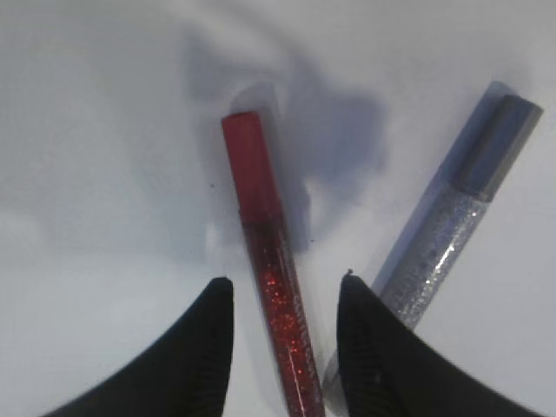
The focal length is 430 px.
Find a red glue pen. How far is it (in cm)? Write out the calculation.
Location: (261, 213)
Edges: (253, 271), (291, 262)
Span in the image = √((291 − 253)² + (271 − 262)²) = 39 px
True span ≈ 1.3 cm
Depth = focal length × true span / span in the image = 430 × 1.3 / 39 = 14.3 cm
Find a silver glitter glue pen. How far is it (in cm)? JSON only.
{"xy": [460, 206], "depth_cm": 13.9}
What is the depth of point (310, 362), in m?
0.151
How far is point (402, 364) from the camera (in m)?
0.076
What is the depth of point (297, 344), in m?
0.146
